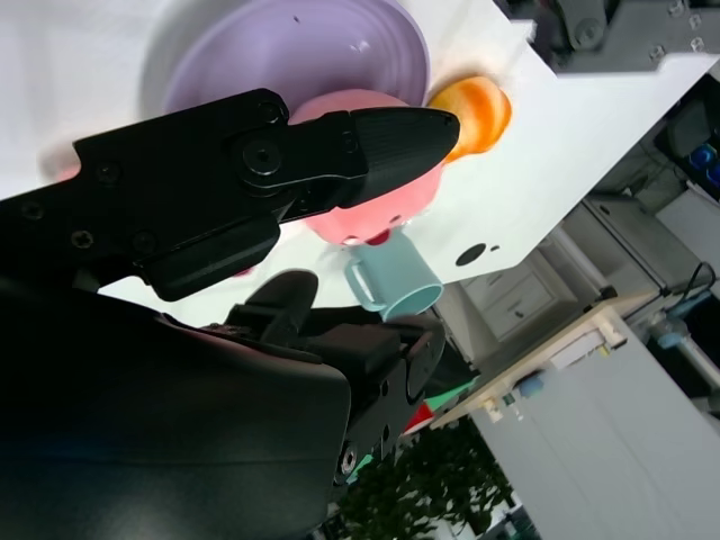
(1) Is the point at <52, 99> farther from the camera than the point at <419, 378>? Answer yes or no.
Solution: yes
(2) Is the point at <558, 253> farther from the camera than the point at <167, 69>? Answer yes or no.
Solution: yes
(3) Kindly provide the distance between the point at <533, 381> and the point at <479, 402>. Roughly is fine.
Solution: about 0.3 metres
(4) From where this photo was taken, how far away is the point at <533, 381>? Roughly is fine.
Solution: about 2.2 metres
